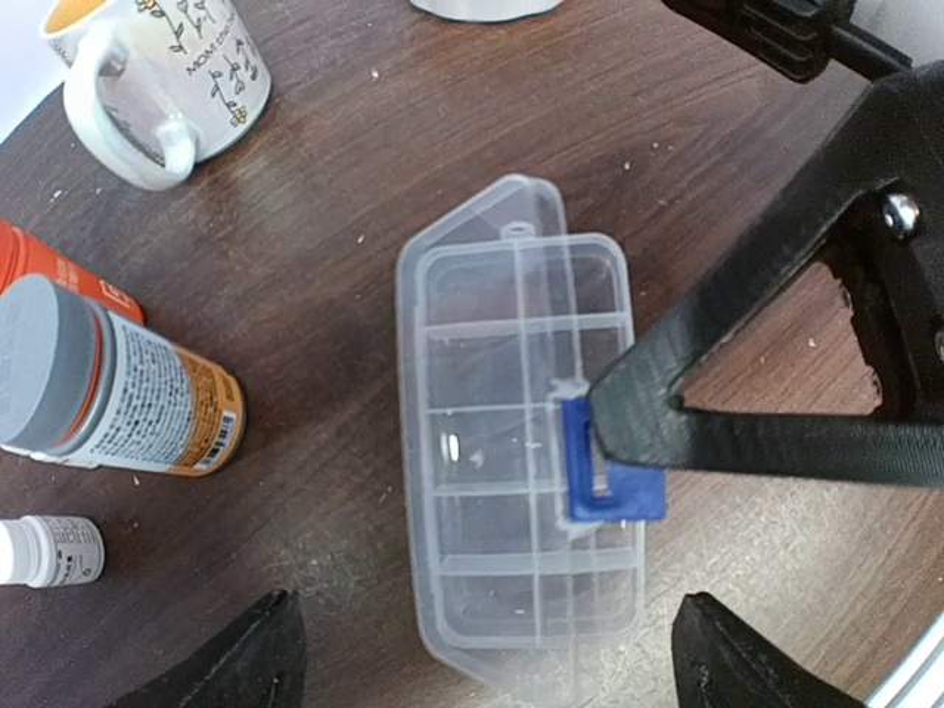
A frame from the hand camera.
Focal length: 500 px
Q1. Image question: is the mug at 168,81 up or down from the blue latch at 637,487?
A: up
B: down
A1. A: up

Q2. What is the depth of the blue latch at 637,487 relative to the mug at 168,81, as seen from the camera: farther or closer?
A: closer
B: farther
A2. A: closer

Q3. The mug at 168,81 is the destination. Which way should the blue latch at 637,487 be pushed: left or right?
A: left
B: right
A3. A: left

